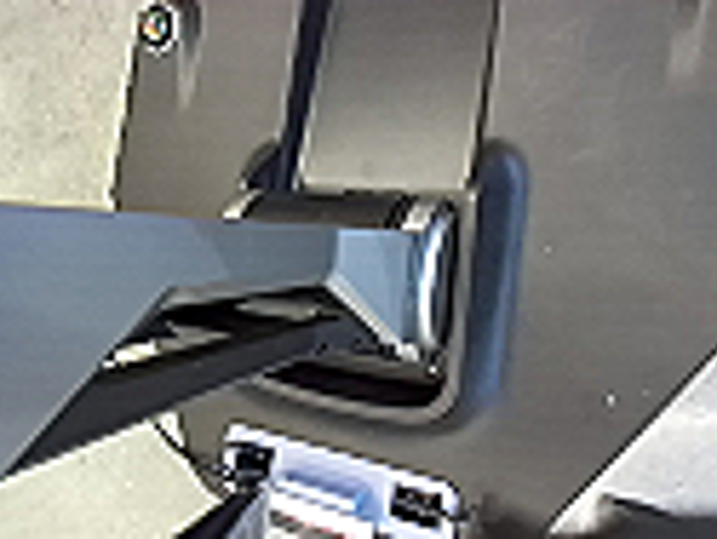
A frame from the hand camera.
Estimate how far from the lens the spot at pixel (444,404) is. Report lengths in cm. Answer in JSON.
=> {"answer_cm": 37.1}
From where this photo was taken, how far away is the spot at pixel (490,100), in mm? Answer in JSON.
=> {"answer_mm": 408}
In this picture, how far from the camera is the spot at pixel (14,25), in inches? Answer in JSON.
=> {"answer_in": 41.8}
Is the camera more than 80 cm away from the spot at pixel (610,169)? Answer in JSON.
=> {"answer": false}
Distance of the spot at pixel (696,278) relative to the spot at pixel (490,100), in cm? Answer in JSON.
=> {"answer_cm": 19.5}
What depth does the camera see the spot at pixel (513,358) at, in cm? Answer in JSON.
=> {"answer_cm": 37.7}
